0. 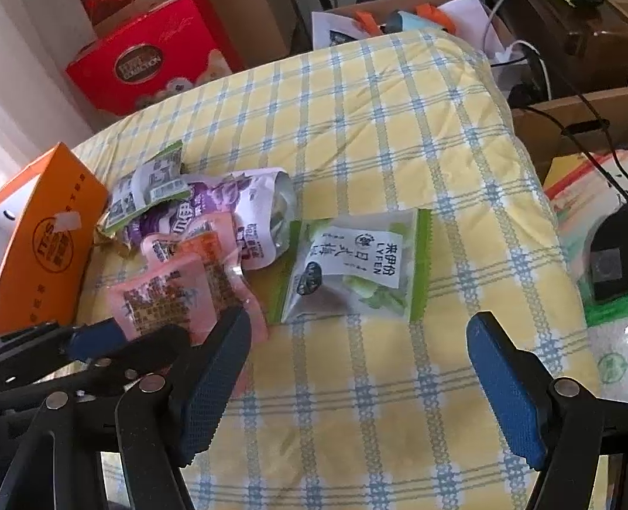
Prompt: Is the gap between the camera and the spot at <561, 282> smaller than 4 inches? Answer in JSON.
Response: {"result": false}

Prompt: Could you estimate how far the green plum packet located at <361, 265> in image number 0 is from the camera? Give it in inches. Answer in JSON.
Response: {"result_in": 6.6}

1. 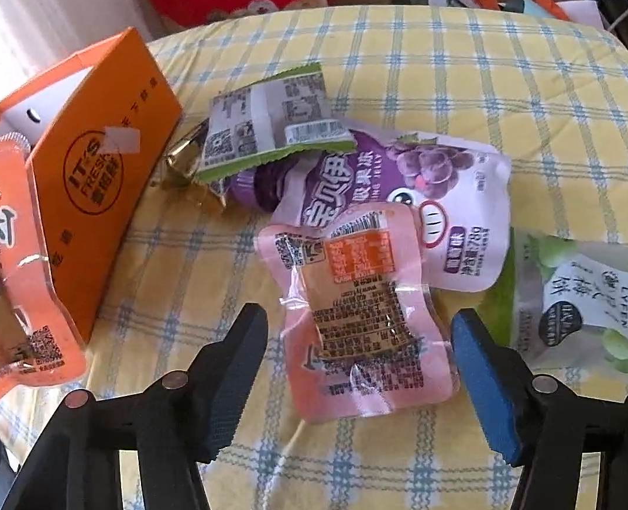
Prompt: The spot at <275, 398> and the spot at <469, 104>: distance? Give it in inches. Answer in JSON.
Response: {"result_in": 7.1}

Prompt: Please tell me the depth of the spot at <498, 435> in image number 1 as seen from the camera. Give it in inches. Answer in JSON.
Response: {"result_in": 2.7}

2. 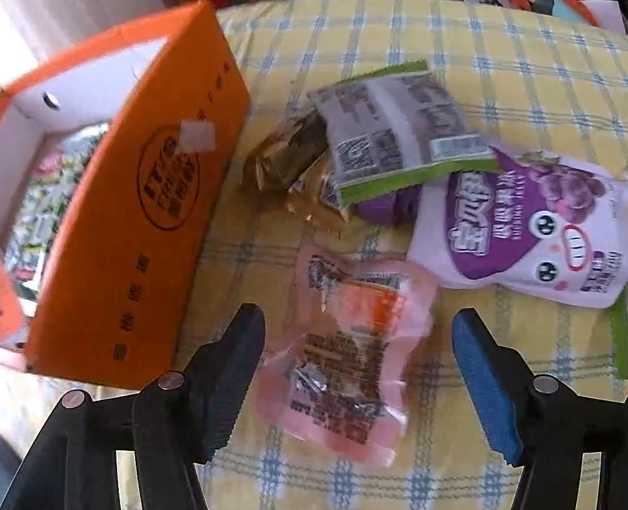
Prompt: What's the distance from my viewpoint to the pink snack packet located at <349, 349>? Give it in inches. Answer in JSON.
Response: {"result_in": 5.3}

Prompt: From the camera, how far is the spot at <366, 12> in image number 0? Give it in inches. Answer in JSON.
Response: {"result_in": 21.5}

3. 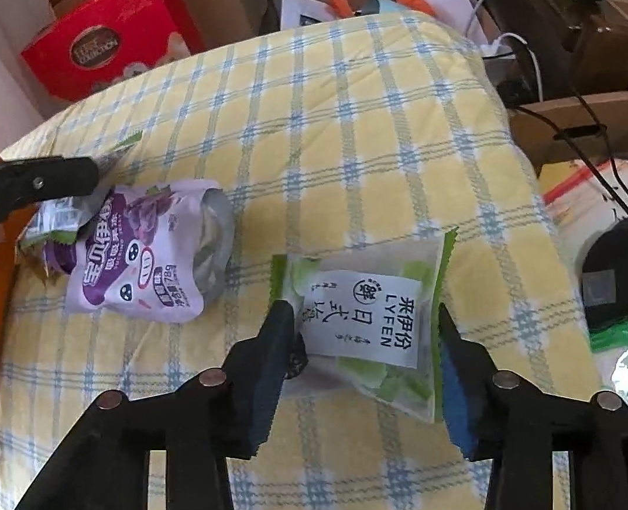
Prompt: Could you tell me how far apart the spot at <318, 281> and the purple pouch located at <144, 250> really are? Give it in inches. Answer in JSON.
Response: {"result_in": 3.2}

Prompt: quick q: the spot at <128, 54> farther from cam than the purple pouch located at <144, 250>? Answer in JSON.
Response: {"result": true}

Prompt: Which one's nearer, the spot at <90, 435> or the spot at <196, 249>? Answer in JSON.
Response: {"result": "spot at <90, 435>"}

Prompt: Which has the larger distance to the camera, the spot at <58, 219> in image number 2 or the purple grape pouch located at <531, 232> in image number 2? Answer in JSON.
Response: {"result": "spot at <58, 219> in image number 2"}

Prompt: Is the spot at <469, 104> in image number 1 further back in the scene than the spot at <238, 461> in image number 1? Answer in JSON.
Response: {"result": true}

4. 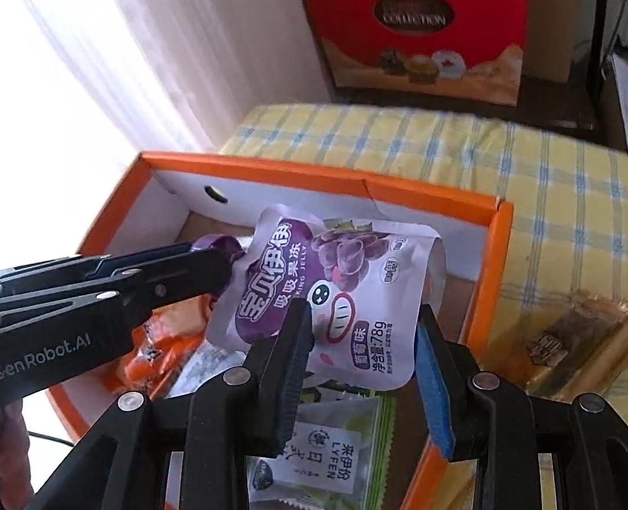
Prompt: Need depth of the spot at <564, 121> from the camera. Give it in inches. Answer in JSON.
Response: {"result_in": 16.9}

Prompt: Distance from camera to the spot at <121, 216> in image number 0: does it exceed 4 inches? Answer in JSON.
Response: {"result": true}

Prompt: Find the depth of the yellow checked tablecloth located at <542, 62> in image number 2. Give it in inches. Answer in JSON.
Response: {"result_in": 7.0}

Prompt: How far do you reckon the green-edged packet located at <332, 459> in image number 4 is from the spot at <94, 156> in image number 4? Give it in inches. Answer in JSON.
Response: {"result_in": 15.7}

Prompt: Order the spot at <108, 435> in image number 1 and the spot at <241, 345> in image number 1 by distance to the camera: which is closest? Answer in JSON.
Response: {"result": "spot at <108, 435> in image number 1"}

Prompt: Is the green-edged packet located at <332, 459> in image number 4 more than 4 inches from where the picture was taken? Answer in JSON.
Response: {"result": true}

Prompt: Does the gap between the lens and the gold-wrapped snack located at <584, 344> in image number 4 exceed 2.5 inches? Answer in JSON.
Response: {"result": true}

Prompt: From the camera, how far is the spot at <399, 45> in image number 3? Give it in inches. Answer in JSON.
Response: {"result_in": 8.3}

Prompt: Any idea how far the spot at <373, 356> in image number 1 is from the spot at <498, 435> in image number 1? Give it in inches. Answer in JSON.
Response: {"result_in": 2.1}

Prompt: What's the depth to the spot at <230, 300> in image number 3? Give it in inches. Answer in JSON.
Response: {"result_in": 6.1}

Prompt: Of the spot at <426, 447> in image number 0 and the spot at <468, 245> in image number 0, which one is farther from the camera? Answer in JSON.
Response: {"result": "spot at <468, 245> in image number 0"}

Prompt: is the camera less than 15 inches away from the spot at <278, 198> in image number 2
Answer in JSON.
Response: {"result": true}

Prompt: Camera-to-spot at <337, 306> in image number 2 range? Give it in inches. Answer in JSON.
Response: {"result_in": 5.6}

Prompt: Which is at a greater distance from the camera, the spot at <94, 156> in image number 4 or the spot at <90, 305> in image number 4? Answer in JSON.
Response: {"result": "spot at <94, 156> in image number 4"}

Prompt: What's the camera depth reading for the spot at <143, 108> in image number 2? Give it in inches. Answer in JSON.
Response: {"result_in": 4.7}

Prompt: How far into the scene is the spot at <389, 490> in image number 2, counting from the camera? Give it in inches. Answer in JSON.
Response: {"result_in": 4.6}

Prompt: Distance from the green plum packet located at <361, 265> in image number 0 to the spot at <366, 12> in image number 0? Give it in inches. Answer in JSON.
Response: {"result_in": 23.2}

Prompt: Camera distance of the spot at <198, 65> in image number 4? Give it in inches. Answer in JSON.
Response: {"result_in": 11.3}

